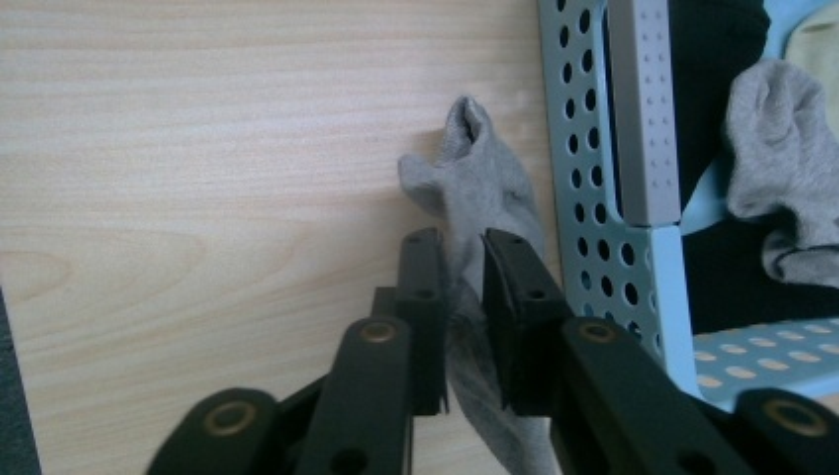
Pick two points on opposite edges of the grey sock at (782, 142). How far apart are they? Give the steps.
Real size ≈ 10.9 cm
Opposite edges: (782, 62), (782, 280)
Size in the image = 280 − 62 = 218 px
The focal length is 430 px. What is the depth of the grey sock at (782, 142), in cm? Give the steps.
Depth = focal length × real size / size in the image = 430 × 10.9 / 218 = 21.5 cm
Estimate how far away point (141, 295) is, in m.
0.169
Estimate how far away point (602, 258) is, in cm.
17.2
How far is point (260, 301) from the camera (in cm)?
18.0
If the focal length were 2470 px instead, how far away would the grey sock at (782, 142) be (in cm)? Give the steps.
Depth = focal length × real size / size in the image = 2470 × 10.9 / 218 = 123.5 cm
